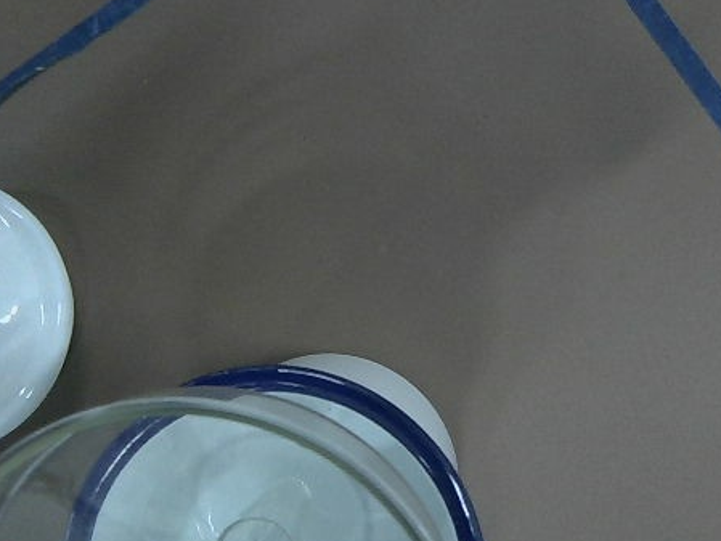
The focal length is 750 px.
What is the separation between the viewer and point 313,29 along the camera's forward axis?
294 mm

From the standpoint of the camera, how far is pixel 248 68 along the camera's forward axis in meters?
0.298

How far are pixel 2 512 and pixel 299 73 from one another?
18.3cm

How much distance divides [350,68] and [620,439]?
177mm

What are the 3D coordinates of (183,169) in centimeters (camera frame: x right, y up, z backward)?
(-7.0, 4.0, -30.1)

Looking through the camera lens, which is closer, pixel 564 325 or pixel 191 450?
pixel 191 450

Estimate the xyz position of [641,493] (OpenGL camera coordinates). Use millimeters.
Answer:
(107, -85, -278)

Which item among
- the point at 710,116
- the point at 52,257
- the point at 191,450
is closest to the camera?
the point at 191,450

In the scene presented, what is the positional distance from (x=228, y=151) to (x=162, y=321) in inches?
2.86

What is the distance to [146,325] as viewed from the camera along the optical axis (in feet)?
0.994

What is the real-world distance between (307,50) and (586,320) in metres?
0.151

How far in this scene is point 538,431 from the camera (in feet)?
0.928

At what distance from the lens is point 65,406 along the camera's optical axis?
30.8 cm

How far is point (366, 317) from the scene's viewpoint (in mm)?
291

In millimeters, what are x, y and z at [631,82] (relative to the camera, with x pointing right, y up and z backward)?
(104, 72, -278)

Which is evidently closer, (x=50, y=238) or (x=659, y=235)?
(x=659, y=235)

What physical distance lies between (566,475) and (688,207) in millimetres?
112

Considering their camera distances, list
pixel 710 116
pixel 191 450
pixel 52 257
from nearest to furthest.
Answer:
pixel 191 450 < pixel 710 116 < pixel 52 257

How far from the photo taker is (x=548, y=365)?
0.282 meters

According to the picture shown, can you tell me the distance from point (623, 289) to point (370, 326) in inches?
3.87

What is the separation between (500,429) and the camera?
28.5 cm

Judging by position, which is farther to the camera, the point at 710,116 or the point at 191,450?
the point at 710,116

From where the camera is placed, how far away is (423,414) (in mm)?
282
